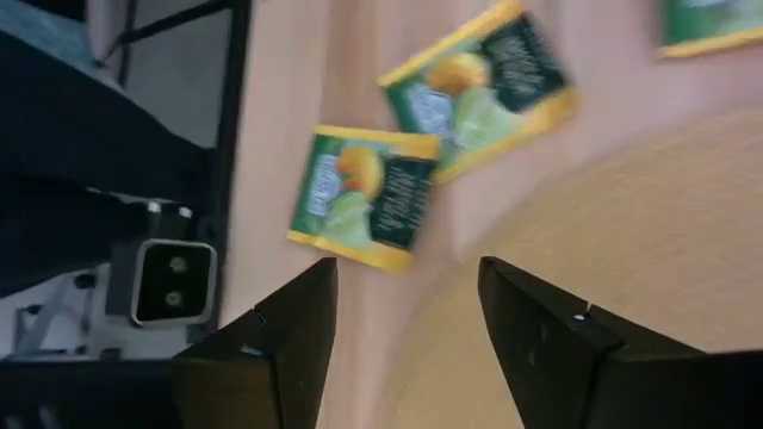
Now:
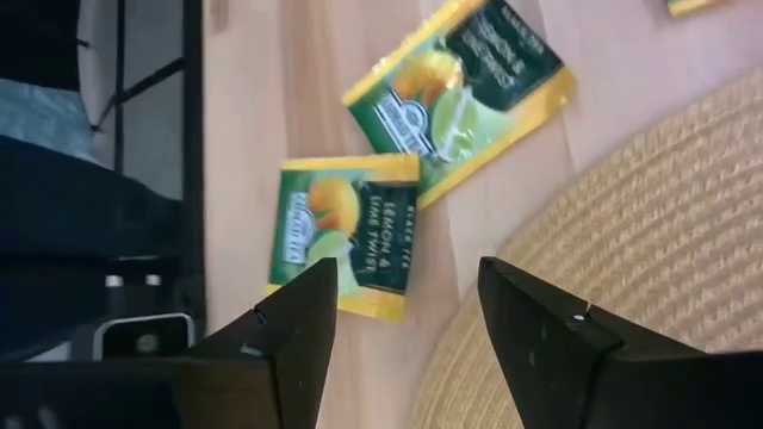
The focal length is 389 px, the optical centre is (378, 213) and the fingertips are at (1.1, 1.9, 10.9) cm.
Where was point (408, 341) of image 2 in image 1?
[407, 291]
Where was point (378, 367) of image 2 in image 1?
[377, 312]
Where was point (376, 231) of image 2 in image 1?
[392, 197]
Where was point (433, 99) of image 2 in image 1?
[458, 93]
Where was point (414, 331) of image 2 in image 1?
[412, 284]
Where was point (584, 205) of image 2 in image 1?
[576, 198]
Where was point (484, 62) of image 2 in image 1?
[507, 70]
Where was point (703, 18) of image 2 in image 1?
[692, 64]
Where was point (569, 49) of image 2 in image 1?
[581, 71]
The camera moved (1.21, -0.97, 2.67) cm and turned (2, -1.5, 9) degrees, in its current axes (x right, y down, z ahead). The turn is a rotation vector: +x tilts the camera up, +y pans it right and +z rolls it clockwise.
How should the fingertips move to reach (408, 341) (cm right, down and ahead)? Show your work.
In image 1: (407, 291)
Lens distortion: small
With the camera's turn undone = (407, 291) rotated by (-2, 1.5, -9) degrees = (431, 299)
Disparity in y = 299 - 341 = -42 px
Pixels from centre = 299 - 213 = 86 px
Depth = (focal length · move down - pixels from centre · move ahead) / disparity = (389 · (-0.97) - 86 · 2.67) / (-42) = (-377.33 - 229.62) / (-42) = -606.95 / (-42) = 14.5 cm
Right of the camera = (x - centre x) · depth / focal length = (408 - 378) · 14.5 / 389 = 1.1 cm
Down from the camera = (y - centre y) · depth / focal length = (341 - 213) · 14.5 / 389 = 4.8 cm
Offset = (right, down, depth) - fingertips = (1.1, 4.8, 14.5) - (1.1, 1.9, 10.9) = (0.0, 2.9, 3.6) cm
Between the fingers? no
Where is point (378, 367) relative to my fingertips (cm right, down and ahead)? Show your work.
In image 1: (377, 312)
Lens distortion: small
With the camera's turn undone = (377, 312) rotated by (-2, 1.5, -9) degrees = (404, 325)
Disparity in y = 325 - 367 = -42 px
Pixels from centre = 325 - 213 = 112 px
Depth = (focal length · move down - pixels from centre · move ahead) / disparity = (389 · (-0.97) - 112 · 2.67) / (-42) = (-377.33 - 299.04) / (-42) = -676.37 / (-42) = 16.1 cm
Right of the camera = (x - centre x) · depth / focal length = (378 - 378) · 16.1 / 389 = 0.0 cm
Down from the camera = (y - centre y) · depth / focal length = (367 - 213) · 16.1 / 389 = 6.4 cm
Offset = (right, down, depth) - fingertips = (0.0, 6.4, 16.1) - (1.1, 1.9, 10.9) = (-1.1, 4.5, 5.2) cm
Between the fingers? no
